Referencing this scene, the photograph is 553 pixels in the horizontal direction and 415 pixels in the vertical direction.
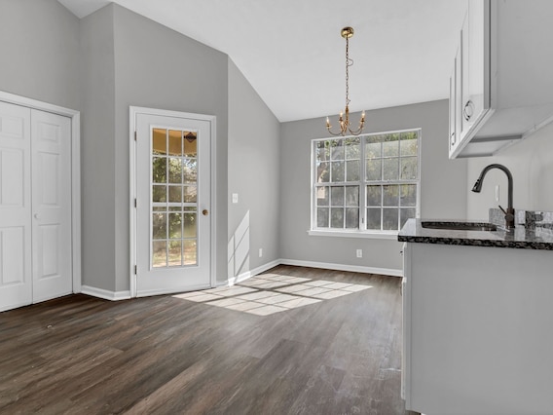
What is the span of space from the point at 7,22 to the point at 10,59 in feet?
1.11

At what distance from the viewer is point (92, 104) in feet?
11.0

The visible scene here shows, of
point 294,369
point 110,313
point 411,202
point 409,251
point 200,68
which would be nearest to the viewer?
point 409,251

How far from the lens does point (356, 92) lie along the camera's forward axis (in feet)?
13.2

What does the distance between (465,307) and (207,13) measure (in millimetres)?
3421

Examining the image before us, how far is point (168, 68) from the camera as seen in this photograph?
3.44 metres

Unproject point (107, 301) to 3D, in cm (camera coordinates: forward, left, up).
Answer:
(316, 179, -100)

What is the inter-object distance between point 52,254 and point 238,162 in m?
2.34

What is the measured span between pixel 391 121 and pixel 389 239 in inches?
66.3

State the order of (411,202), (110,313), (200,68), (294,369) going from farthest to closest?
(411,202), (200,68), (110,313), (294,369)

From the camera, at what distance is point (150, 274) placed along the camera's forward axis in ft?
11.0

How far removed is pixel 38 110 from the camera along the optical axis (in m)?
3.11

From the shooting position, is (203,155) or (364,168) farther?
(364,168)

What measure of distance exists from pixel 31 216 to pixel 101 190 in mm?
696

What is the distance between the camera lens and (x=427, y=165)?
4.07 meters

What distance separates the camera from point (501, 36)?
1.22 m

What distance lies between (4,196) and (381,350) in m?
3.64

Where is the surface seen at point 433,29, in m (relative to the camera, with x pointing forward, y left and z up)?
(2.89, -1.52, 1.72)

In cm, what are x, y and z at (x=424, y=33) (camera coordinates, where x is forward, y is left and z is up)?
(296, -147, 172)

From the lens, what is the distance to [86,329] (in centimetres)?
245

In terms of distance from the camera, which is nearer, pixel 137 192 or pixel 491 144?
pixel 491 144

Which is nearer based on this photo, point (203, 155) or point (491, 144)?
point (491, 144)

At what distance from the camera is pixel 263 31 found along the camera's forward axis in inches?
128
